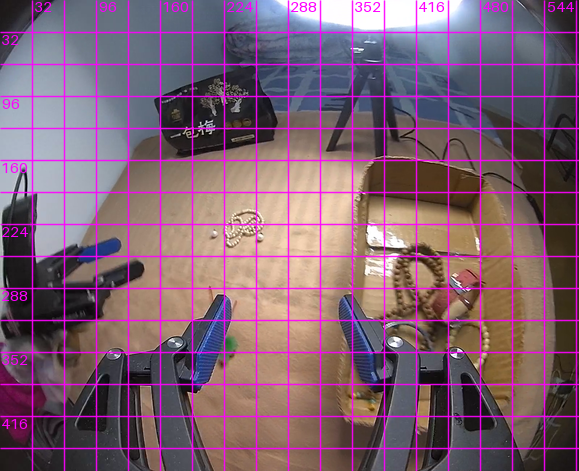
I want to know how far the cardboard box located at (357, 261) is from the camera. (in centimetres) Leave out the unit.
18.0

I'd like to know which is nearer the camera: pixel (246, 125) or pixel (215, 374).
pixel (215, 374)

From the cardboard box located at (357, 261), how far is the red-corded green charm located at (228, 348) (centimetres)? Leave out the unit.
16.1

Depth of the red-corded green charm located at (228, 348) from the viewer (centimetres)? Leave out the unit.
21.6

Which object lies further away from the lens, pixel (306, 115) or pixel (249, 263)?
pixel (306, 115)

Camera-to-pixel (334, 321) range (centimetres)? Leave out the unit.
21.1

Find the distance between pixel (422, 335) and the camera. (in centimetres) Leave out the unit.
17.3

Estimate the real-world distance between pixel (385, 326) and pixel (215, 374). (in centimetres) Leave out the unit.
18.5

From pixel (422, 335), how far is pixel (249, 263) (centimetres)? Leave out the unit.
21.2

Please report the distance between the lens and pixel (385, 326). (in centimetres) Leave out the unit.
18.3

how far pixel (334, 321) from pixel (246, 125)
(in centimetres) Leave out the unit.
35.2

